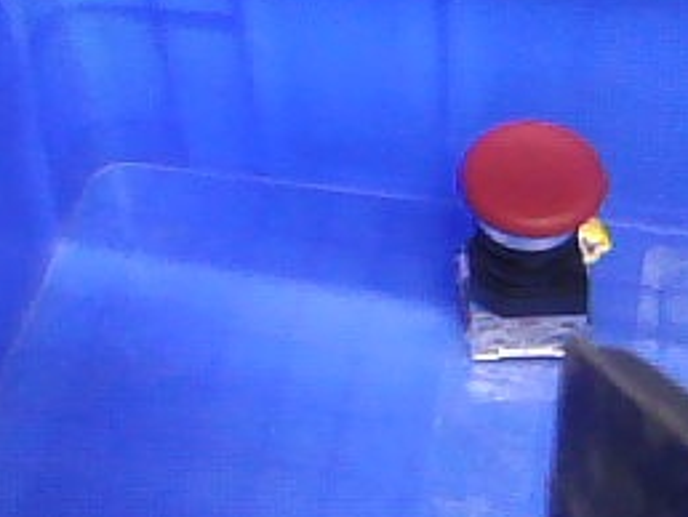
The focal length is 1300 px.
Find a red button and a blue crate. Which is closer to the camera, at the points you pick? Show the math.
Red button: at (532, 177), depth ≈ 34.5 cm
Blue crate: at (76, 177), depth ≈ 45.3 cm
Compare the depths: 34.5 < 45.3
Answer: red button
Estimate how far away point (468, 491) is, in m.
0.366
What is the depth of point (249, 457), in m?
0.384
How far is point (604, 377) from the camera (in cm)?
10.5
